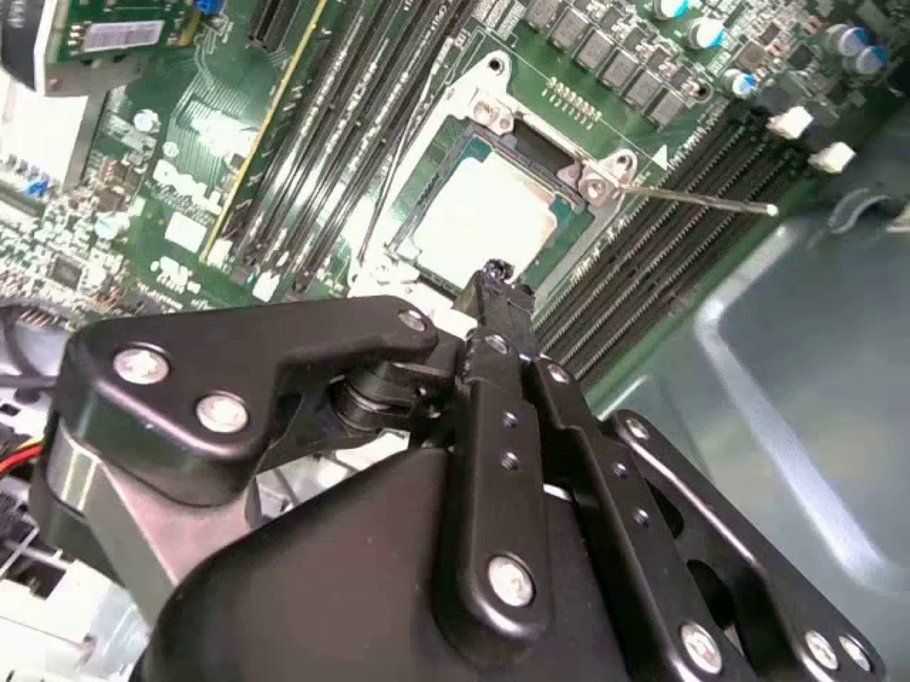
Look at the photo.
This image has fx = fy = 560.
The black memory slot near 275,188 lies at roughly 204 millimetres from the camera.
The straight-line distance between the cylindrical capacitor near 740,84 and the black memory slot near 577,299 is 90 millimetres.
